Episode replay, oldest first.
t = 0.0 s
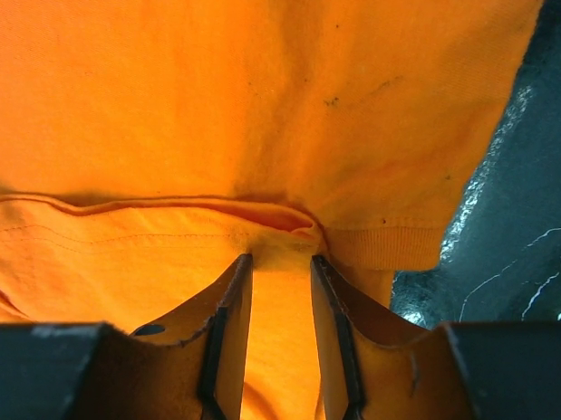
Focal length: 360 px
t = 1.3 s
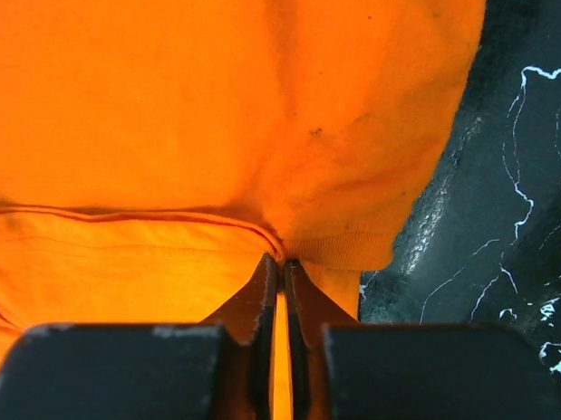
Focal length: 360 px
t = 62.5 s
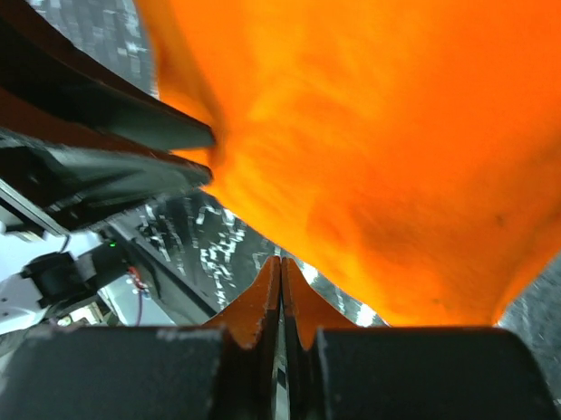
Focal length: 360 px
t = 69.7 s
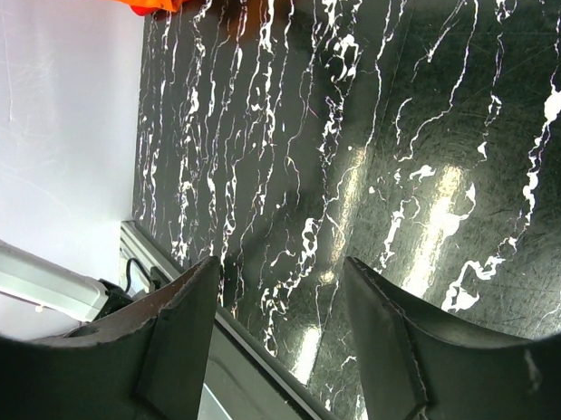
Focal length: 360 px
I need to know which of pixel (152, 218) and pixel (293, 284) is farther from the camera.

Pixel (152, 218).

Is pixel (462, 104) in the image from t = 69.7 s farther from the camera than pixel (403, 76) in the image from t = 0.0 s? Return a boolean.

True

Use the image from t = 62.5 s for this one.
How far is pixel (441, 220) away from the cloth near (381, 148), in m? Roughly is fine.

About 0.03 m.

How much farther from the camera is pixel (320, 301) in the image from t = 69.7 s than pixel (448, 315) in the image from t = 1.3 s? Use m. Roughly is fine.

0.22 m.

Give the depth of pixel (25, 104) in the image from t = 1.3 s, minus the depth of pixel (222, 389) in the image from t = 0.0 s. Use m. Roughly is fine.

0.07 m.

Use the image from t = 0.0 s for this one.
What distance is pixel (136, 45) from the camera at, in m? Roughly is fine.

About 0.12 m.

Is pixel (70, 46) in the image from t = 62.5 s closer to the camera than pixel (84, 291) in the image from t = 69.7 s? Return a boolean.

True

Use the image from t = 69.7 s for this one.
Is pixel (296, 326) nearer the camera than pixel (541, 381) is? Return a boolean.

False

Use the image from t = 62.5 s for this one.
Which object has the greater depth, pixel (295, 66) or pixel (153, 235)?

Pixel (153, 235).

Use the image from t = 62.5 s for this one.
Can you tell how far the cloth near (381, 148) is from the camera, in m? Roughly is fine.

About 0.13 m.

